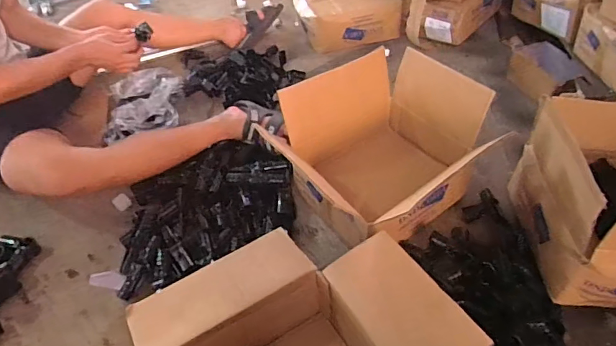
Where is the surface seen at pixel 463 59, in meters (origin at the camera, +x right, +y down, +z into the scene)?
(0.522, -0.381, 1.476)

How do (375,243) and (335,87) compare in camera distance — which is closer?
(375,243)

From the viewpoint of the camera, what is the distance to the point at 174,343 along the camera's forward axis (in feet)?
2.39

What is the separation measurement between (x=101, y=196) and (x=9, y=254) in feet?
0.68

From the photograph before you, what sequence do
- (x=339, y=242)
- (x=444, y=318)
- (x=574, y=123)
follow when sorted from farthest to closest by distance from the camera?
(x=574, y=123) > (x=339, y=242) > (x=444, y=318)

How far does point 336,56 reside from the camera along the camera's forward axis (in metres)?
1.59

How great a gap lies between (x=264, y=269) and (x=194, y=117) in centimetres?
71.2

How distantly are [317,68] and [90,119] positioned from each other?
700 millimetres

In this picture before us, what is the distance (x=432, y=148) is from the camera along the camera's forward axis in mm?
1085

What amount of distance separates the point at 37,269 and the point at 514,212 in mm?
1012

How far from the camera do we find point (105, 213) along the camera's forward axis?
1076mm

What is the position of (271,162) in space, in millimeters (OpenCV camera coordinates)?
(-82, -27, 1092)

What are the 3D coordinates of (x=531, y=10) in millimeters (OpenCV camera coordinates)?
(759, -550, 1469)

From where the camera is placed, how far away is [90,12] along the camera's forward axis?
1.41 metres

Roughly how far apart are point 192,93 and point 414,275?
0.92 meters

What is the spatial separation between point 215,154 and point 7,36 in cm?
58.5

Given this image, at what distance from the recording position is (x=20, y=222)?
1069mm

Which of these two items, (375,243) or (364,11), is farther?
(364,11)

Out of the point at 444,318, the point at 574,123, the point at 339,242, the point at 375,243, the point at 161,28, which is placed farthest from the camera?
the point at 161,28

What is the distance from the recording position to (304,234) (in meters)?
1.01

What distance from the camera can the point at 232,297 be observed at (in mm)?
775

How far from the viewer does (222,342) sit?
0.81m

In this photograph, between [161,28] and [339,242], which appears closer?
[339,242]
